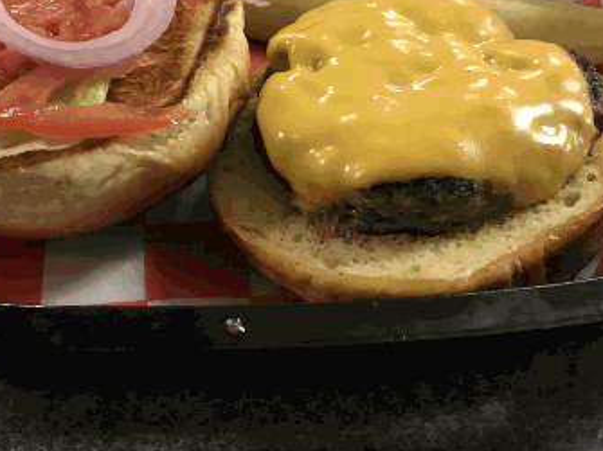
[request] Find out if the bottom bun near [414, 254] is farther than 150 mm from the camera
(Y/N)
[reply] Y
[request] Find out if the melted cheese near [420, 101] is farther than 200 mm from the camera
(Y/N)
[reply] Y
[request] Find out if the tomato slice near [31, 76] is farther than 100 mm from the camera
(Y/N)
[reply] Y
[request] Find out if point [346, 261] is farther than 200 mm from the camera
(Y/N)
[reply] Y
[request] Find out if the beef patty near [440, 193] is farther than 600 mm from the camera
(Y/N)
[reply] N
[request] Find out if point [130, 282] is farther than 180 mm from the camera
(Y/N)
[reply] Y
